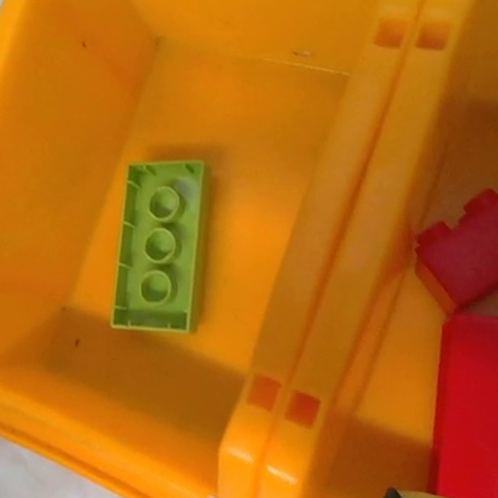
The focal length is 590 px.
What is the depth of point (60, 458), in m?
0.203
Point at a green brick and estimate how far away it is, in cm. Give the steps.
Pixel: (166, 197)
Edges: (153, 328), (171, 162)
Apparent span = sqrt((171 - 153)**2 + (328 - 162)**2) = 167 px
Actual span ~ 6.3 cm
Depth = focal length * actual span / apparent span = 590 * 6.3 / 167 = 22.3 cm
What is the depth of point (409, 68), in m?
0.134
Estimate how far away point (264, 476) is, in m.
0.135
